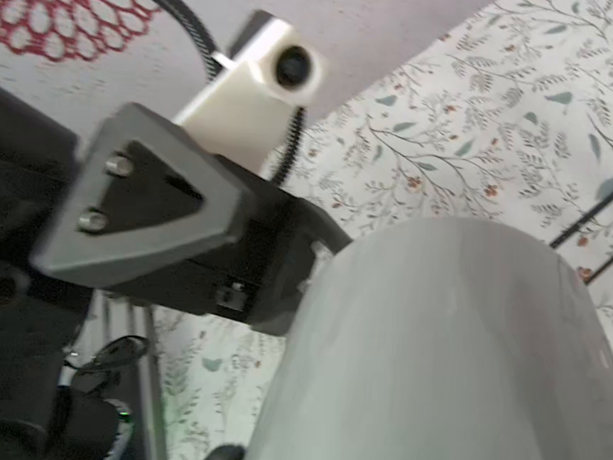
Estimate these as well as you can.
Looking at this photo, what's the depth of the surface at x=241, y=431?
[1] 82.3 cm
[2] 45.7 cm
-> [2] 45.7 cm
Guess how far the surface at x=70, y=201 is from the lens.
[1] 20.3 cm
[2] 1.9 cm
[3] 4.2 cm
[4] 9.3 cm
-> [1] 20.3 cm
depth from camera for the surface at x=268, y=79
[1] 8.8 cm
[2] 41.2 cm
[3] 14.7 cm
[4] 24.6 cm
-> [4] 24.6 cm
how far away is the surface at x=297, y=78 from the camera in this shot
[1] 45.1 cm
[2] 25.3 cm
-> [2] 25.3 cm
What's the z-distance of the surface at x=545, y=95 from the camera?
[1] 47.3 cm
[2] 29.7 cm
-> [1] 47.3 cm
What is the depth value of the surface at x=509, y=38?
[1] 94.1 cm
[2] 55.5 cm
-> [2] 55.5 cm
